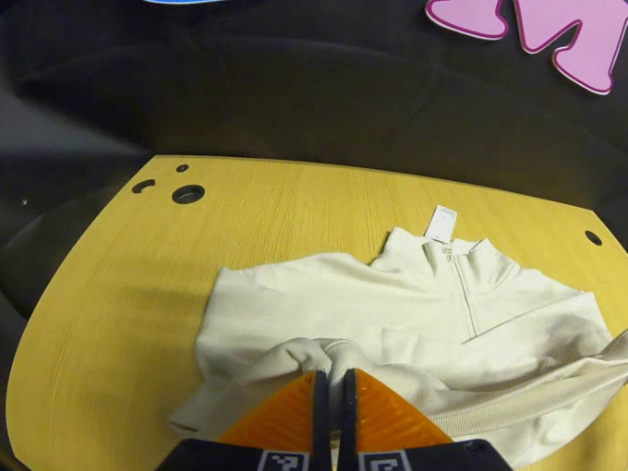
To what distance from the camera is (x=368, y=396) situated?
0.354 feet

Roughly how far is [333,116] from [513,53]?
293mm

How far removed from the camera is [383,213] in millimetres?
441

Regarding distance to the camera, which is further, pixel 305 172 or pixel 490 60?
pixel 305 172

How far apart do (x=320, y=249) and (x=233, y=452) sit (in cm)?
32.2

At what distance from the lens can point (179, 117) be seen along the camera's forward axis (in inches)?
16.68

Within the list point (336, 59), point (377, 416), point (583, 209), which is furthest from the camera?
point (583, 209)

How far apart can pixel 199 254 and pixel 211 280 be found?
0.158 feet

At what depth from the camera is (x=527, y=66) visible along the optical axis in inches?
10.34

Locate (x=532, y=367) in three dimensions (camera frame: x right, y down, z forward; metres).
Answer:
(0.248, 0.171, 0.238)

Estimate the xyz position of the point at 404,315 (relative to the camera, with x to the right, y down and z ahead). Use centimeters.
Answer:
(10.0, 10.0, 30.4)

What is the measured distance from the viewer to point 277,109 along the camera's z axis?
0.41 meters

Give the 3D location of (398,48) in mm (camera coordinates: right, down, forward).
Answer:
(102, -274, 297)

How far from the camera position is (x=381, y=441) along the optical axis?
7.4 centimetres

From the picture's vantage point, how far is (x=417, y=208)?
460 millimetres

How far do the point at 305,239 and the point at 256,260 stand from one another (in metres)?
0.07

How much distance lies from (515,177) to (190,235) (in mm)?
597

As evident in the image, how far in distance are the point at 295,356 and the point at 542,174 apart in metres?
0.61

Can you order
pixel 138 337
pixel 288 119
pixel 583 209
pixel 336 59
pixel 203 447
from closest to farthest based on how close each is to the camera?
1. pixel 203 447
2. pixel 138 337
3. pixel 336 59
4. pixel 288 119
5. pixel 583 209

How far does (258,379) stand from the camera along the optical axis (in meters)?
0.16

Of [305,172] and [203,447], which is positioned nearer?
[203,447]

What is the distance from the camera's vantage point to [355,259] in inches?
13.50

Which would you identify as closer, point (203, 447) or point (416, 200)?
point (203, 447)
